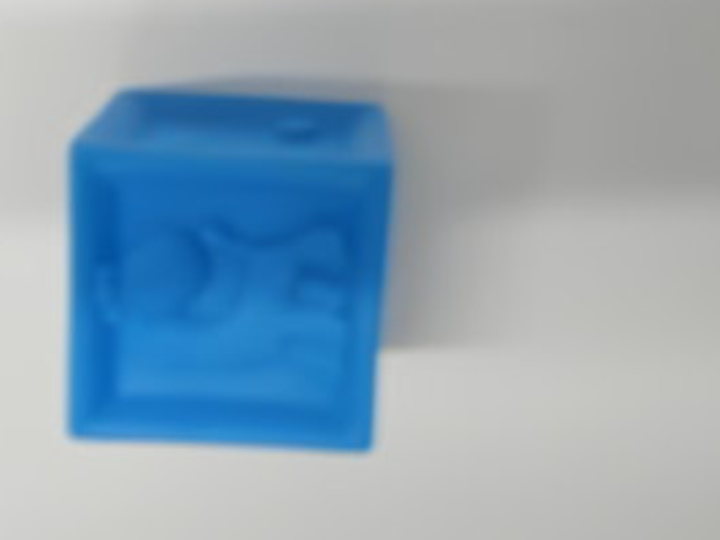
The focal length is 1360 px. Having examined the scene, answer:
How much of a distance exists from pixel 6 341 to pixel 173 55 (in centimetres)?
7.1

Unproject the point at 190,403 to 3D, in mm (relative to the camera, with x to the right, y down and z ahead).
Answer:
(-29, 23, 235)

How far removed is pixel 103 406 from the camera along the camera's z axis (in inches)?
9.21

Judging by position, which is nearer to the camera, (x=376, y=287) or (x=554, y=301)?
(x=376, y=287)

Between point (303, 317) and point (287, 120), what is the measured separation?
0.154 feet

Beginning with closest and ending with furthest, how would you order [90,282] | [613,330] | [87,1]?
1. [90,282]
2. [87,1]
3. [613,330]

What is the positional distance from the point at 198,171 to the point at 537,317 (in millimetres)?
92

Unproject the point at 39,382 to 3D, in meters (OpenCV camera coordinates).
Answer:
(-0.068, 0.024, 0.288)

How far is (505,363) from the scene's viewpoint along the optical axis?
0.946 ft

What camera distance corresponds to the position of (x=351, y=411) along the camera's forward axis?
9.30 inches

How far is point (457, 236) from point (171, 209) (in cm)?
7.5

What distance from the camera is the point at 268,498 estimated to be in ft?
0.97

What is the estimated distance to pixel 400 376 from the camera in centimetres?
28.9

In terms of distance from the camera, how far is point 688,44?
10.63 inches

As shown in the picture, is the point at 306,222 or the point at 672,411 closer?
the point at 306,222

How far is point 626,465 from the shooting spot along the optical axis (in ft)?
0.97

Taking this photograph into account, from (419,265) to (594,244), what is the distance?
0.04m

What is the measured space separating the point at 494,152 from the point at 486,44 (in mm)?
22

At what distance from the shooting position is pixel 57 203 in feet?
0.91

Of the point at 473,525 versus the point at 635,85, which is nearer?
the point at 635,85

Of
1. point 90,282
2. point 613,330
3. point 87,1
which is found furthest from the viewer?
point 613,330

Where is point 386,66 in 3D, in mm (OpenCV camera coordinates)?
(5, -40, 270)

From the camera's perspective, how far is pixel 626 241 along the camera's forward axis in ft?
0.92
